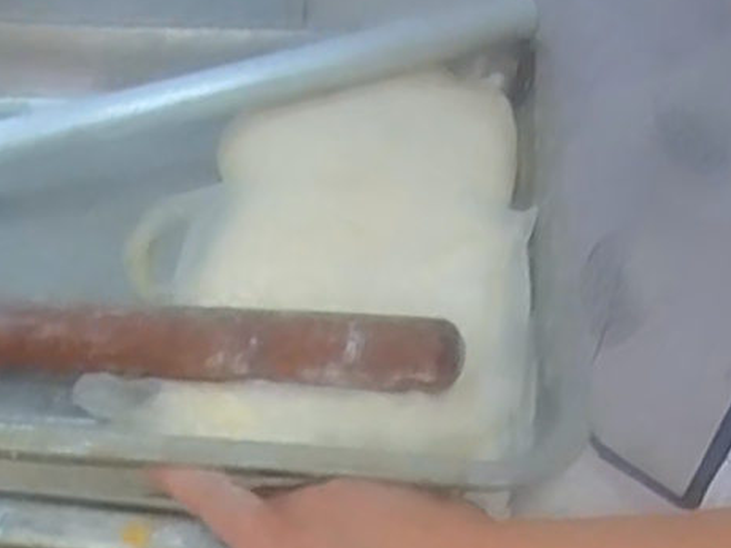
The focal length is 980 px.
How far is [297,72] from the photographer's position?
2.025 ft

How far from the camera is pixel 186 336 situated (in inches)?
17.54

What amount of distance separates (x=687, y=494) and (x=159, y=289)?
74.7 centimetres

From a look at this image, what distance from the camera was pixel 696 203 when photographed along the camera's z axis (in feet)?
3.02

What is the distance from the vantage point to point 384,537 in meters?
0.36

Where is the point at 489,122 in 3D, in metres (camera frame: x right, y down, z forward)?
(0.078, -0.095, 0.623)

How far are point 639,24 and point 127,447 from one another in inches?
29.29

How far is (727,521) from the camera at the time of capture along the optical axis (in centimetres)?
34.0

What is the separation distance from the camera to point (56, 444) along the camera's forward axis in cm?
40.1

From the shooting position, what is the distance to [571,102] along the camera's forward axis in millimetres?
975

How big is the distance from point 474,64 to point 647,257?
39.3 centimetres

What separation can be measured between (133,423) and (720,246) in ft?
2.16

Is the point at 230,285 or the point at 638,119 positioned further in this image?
the point at 638,119

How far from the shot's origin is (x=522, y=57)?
2.169ft

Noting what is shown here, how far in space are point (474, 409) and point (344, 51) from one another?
0.989ft

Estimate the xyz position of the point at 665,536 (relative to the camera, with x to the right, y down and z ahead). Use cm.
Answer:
(10.5, 9.2, 34.3)

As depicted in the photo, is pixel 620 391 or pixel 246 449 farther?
pixel 620 391

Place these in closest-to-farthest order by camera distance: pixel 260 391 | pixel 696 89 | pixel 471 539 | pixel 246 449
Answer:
pixel 471 539 < pixel 246 449 < pixel 260 391 < pixel 696 89

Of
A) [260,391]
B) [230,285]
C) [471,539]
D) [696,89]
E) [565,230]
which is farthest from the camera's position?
[565,230]

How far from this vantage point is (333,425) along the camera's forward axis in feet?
1.37

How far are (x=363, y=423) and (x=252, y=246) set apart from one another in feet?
0.47

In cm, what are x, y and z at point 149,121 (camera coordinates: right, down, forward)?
(-13.4, -9.5, 60.6)

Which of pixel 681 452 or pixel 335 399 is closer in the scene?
pixel 335 399
